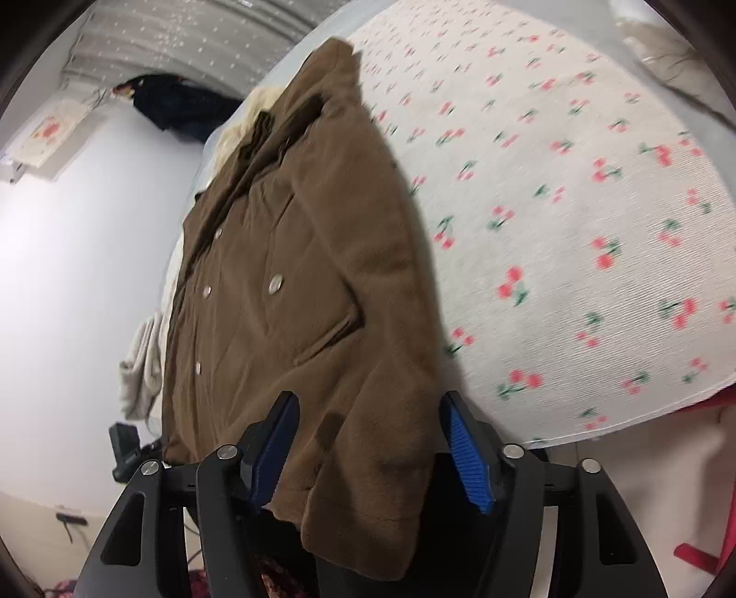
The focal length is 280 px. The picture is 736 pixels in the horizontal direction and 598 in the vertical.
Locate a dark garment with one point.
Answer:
[175, 100]

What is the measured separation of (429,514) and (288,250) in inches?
7.85

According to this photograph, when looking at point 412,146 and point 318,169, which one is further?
point 318,169

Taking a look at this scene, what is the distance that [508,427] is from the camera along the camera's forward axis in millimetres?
95

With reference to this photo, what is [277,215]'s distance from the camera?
0.788 ft

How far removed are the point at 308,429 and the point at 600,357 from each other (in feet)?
0.475

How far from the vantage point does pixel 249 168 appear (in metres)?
0.316

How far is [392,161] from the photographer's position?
172mm

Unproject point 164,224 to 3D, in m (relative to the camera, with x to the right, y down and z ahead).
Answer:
(-1.439, -0.695, 1.525)

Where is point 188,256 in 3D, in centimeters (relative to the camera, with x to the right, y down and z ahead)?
(-35.1, -12.9, 46.0)

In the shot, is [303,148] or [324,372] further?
[303,148]

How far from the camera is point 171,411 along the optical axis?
0.394 m

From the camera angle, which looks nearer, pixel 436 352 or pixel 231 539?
pixel 231 539

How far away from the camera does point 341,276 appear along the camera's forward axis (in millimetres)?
162

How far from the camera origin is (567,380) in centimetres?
8.4

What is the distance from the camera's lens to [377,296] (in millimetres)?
139

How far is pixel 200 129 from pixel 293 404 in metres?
2.604

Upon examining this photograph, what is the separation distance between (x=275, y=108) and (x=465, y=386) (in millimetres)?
470
